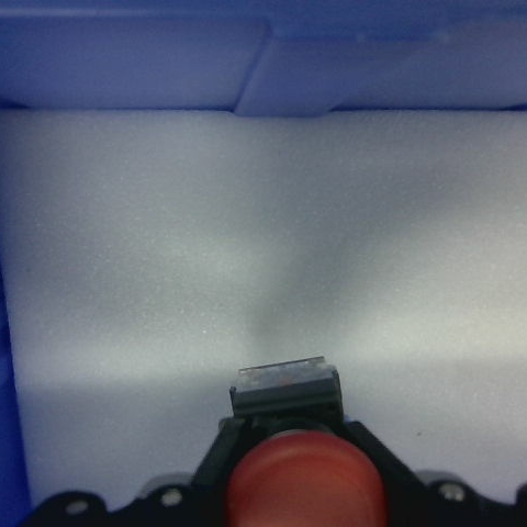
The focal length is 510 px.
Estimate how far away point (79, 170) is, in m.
0.19
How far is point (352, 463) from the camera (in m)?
0.12
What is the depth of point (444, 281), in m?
0.21
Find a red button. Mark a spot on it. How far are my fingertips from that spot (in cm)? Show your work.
Where the fingertips would meet: pixel (292, 447), depth ≈ 16.0 cm
Red button: pixel (304, 478), depth ≈ 12.1 cm
Forward = object depth - fingertip depth = 12.1 - 16.0 = -3.9 cm
Right of the fingertips ≈ 0.0 cm
Down from the fingertips ≈ -0.7 cm
Straight-line distance = √(forward² + right² + down²) = √((-3.9)² + 0.0² + (-0.7)²) = 4.0 cm
